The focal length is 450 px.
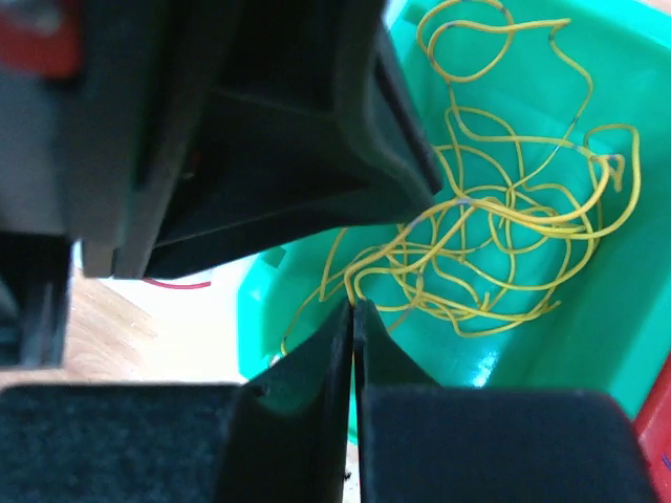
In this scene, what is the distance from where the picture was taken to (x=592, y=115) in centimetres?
17.7

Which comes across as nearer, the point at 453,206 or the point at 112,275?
the point at 112,275

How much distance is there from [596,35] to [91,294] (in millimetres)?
256

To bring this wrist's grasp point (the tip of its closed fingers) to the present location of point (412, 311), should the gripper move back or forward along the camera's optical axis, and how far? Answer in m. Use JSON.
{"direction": "forward", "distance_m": 0.061}

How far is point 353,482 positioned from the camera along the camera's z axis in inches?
2.41

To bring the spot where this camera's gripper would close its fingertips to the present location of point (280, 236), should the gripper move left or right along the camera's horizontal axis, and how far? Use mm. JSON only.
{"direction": "left", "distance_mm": 21}

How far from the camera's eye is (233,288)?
0.754ft

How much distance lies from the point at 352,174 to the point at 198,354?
0.172 meters

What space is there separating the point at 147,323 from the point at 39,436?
0.726ft

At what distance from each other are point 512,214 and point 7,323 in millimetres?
167

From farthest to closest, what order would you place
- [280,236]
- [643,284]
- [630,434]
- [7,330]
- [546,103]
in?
1. [546,103]
2. [643,284]
3. [280,236]
4. [7,330]
5. [630,434]

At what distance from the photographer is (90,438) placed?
0.108 feet

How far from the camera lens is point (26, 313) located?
0.252 feet

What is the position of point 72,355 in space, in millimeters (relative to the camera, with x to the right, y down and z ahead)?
(-137, 55, 247)

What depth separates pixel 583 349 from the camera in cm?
15.1

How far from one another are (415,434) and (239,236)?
0.084 m

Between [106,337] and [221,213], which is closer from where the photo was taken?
[221,213]

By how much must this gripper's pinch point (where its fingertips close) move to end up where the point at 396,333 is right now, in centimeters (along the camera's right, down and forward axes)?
(2.2, 2.0, 6.2)

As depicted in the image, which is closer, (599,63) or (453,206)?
(599,63)

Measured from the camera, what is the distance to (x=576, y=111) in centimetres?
18.3

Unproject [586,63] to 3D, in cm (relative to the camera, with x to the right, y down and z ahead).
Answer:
(9.0, -6.7, 15.2)

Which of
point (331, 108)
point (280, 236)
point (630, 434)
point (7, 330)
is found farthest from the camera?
point (280, 236)

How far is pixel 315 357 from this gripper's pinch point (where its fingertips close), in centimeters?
5.7

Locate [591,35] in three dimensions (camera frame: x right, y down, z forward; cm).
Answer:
(8.4, -7.1, 13.9)

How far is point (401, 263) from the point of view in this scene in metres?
0.209

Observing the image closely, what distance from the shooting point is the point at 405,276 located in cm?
21.0

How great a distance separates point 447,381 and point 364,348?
124mm
